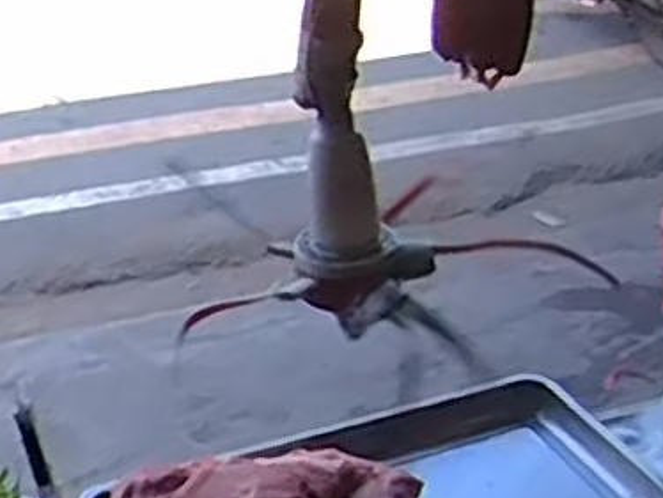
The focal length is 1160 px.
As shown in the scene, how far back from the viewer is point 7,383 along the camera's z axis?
269.8cm

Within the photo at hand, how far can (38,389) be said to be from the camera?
8.830ft

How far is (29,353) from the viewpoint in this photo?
2862 millimetres

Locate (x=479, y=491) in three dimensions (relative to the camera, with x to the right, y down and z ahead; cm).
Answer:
(15.7, 26.0, 128.8)

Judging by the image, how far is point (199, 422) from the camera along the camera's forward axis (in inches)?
105.28

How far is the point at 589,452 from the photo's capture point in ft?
4.452

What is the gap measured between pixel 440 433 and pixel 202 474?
1.166 ft

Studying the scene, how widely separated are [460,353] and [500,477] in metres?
1.432

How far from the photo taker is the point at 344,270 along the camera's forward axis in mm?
876

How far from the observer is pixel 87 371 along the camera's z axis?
9.163 feet

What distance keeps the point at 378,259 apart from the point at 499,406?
1.906 ft

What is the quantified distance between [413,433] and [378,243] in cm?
54.8

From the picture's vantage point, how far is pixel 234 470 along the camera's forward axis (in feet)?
3.842

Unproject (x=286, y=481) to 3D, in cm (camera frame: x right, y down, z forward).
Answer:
(-4.6, 23.0, 117.4)

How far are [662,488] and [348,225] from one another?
2.007ft

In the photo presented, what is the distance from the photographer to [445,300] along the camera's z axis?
295.0 centimetres

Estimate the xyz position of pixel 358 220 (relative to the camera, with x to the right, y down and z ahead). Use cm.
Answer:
(2.0, -2.2, 87.4)
